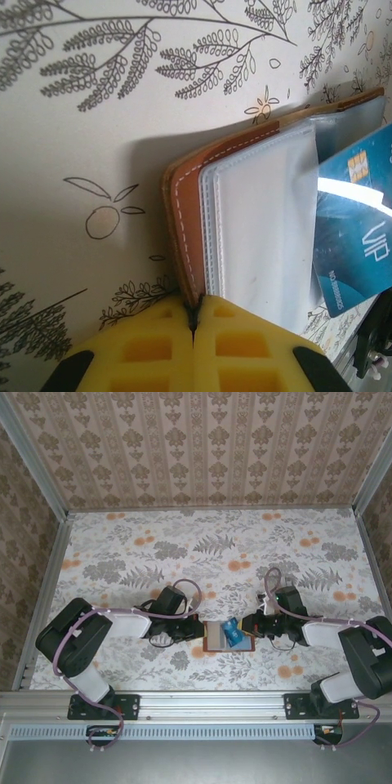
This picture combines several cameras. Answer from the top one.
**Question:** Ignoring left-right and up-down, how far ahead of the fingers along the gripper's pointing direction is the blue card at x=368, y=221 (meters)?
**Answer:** approximately 0.045 m

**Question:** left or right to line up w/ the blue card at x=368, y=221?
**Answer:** right

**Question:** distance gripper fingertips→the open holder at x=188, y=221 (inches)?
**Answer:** approximately 1.2 in

